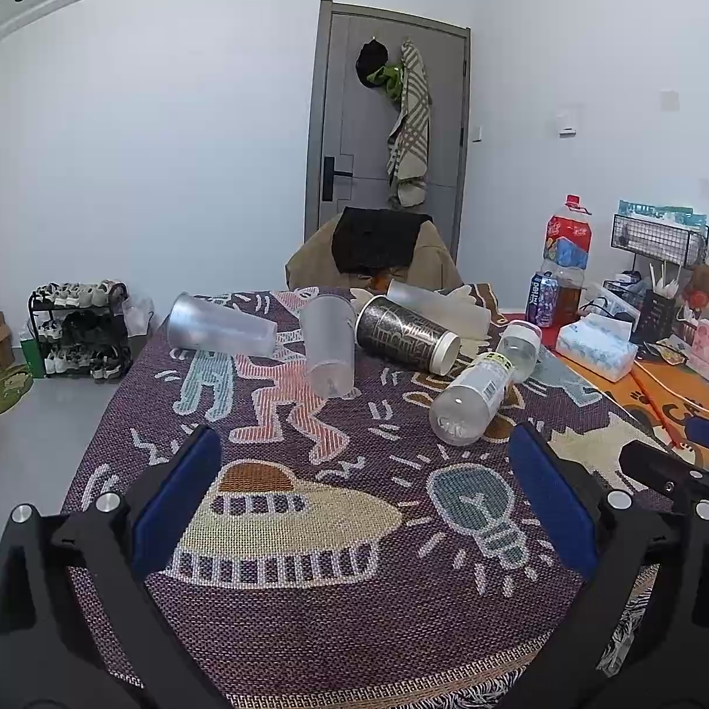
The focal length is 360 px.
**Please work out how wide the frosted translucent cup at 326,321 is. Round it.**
Best guess: 6 cm.

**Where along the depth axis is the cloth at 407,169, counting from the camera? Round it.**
Around 169 cm.

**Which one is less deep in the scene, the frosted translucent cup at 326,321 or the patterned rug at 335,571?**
It looks like the patterned rug is nearer.

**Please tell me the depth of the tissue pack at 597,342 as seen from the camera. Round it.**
It's about 53 cm away.

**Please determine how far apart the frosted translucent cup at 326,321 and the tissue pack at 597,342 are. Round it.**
roughly 46 cm

